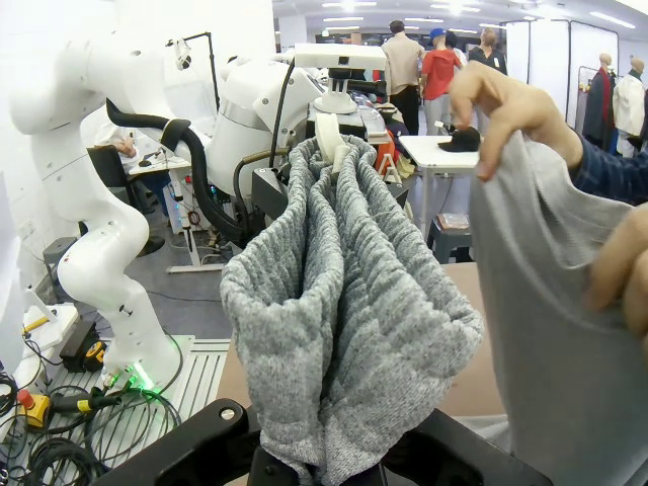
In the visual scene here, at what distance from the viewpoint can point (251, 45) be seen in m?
3.400

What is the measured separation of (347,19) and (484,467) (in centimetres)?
637.6

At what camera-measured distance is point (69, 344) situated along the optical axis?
81.2 centimetres

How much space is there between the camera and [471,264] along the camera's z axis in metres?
0.872

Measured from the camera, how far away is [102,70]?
1.465ft

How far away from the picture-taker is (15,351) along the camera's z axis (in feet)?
2.021

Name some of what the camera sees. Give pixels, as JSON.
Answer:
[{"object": "waistband", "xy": [343, 304]}]

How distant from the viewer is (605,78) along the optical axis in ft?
8.672

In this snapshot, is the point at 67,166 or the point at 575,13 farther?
the point at 575,13

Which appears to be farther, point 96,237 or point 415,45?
point 415,45

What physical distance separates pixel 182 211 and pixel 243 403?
2.190 meters

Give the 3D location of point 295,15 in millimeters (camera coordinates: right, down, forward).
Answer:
(-478, -3960, 5203)

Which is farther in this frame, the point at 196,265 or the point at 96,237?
the point at 196,265

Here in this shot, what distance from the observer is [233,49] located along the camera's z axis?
333.0 cm

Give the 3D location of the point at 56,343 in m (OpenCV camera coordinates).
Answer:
(-0.744, 0.247, 0.812)

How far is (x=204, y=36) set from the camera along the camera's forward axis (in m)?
2.075

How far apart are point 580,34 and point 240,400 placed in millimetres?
5498

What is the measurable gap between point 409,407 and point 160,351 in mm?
830
